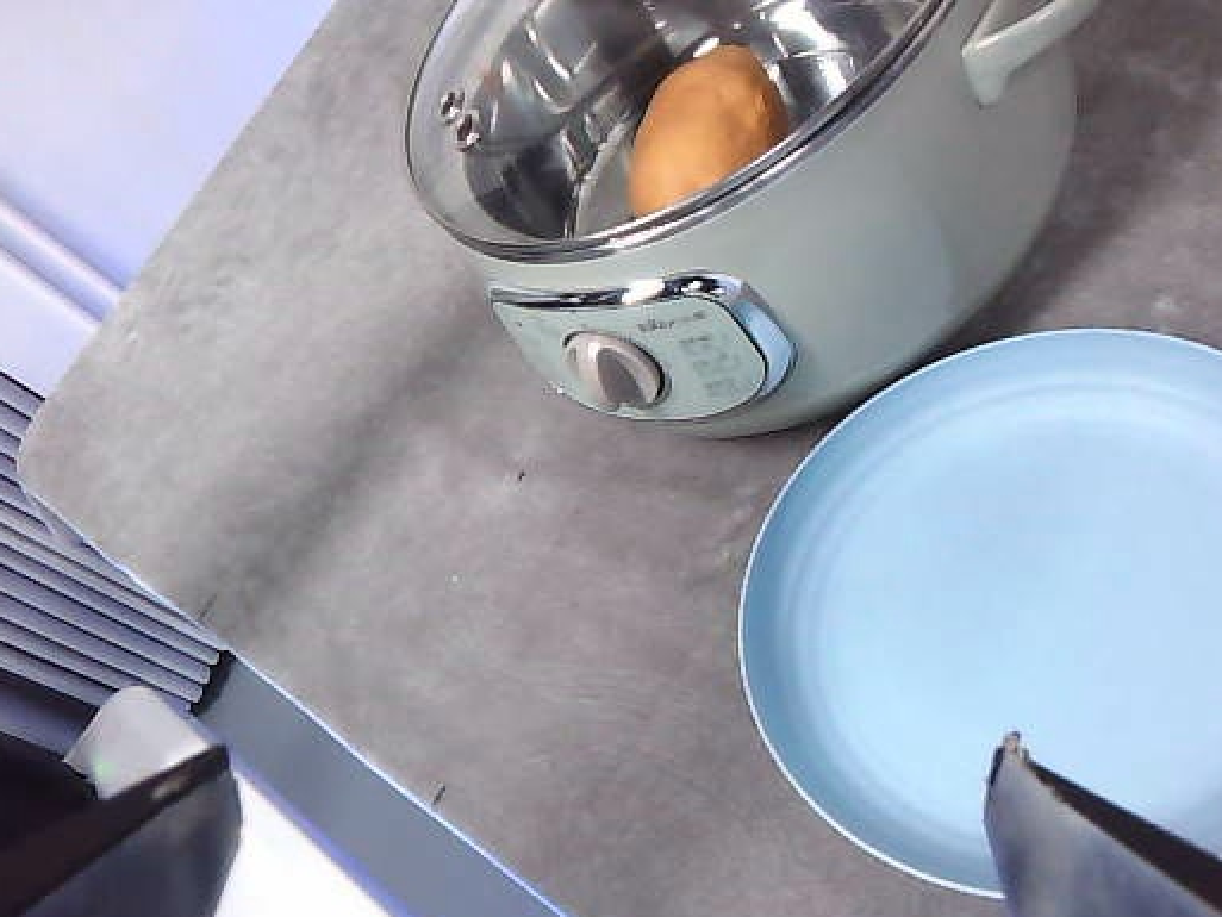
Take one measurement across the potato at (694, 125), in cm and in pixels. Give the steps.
Real span ≈ 5.9 cm
Edge pixels: (633, 156), (773, 86)
Apparent span = √((773 - 633)² + (156 - 86)²) = 157 px
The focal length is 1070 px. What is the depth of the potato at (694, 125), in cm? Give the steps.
Depth = focal length · real span / apparent span = 1070 · 5.9 / 157 = 40.2 cm
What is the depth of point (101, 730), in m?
0.600
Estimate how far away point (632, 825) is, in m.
0.414
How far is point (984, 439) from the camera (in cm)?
40.3
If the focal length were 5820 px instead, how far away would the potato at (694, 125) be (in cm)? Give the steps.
Depth = focal length · real span / apparent span = 5820 · 5.9 / 157 = 218.7 cm
